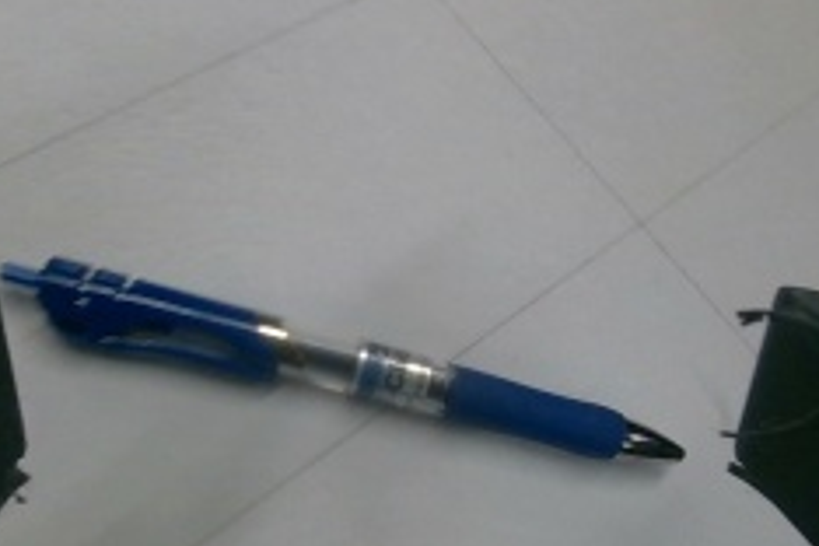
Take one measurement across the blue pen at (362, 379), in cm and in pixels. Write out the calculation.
True size ≈ 13.4 cm
Edges: (29, 289), (650, 458)
Apparent size = √((650 − 29)² + (458 − 289)²) = 644 px
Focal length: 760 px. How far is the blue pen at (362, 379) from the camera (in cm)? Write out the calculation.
Depth = focal length × true size ÷ apparent size = 760 × 13.4 ÷ 644 = 15.8 cm
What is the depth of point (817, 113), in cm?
21.3
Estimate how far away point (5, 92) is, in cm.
17.2
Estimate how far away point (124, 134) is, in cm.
17.3
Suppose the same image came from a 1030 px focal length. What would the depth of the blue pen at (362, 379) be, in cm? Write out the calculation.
Depth = focal length × true size ÷ apparent size = 1030 × 13.4 ÷ 644 = 21.4 cm
